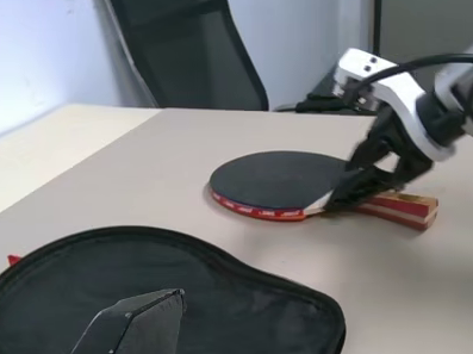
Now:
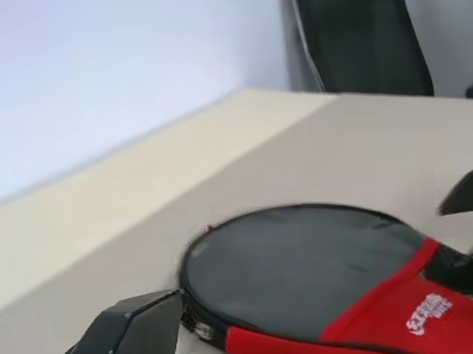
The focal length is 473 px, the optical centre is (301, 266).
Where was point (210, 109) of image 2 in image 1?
[30, 127]
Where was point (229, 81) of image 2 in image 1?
[49, 97]
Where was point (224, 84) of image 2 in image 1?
[44, 100]
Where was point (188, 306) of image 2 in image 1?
out of view
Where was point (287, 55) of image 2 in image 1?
[114, 69]
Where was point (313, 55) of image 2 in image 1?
[140, 70]
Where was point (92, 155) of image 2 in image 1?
out of view
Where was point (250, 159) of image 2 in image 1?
[69, 182]
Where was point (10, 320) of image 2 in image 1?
out of view
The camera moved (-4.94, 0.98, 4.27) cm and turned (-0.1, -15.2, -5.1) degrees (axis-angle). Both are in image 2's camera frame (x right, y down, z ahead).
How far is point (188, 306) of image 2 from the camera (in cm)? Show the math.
Same point in image 1: out of view, so can't triangulate
Depth by eye ≈ 30.7 cm
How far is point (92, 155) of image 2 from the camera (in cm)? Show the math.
Same point in image 1: out of view, so can't triangulate
Depth by eye ≈ 59.8 cm
